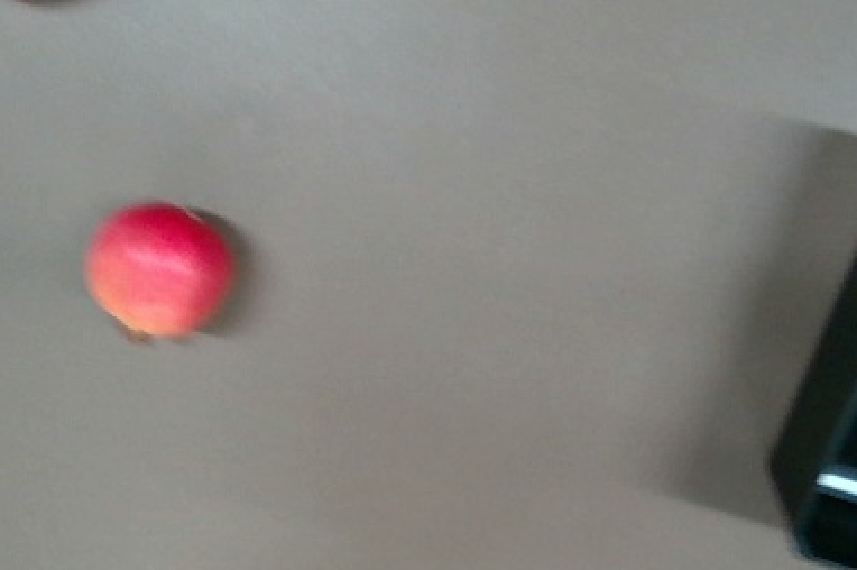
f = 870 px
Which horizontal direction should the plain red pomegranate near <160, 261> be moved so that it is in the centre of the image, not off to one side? Right.
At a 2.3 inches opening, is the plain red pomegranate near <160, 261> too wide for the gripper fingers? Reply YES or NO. YES.
